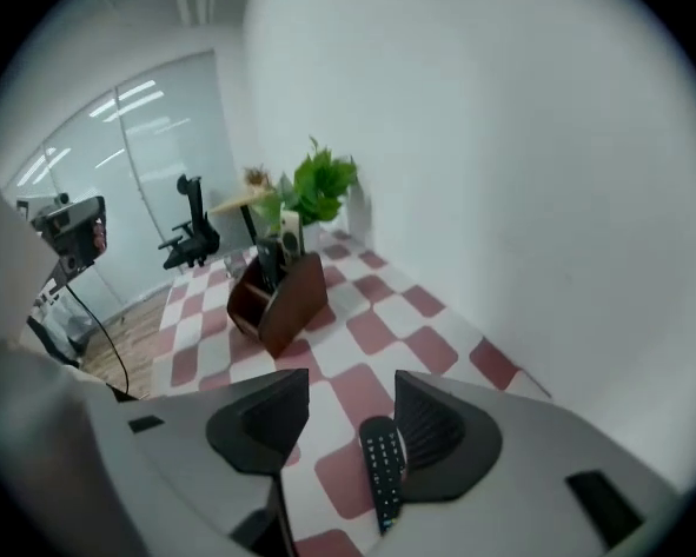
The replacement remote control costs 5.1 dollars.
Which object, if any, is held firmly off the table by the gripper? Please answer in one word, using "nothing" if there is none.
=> Nothing
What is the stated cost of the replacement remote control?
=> 5.1 dollars
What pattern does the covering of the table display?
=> A checked pattern
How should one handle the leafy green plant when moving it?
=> Gently, without crushing its leaves
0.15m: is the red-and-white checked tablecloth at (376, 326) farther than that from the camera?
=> yes
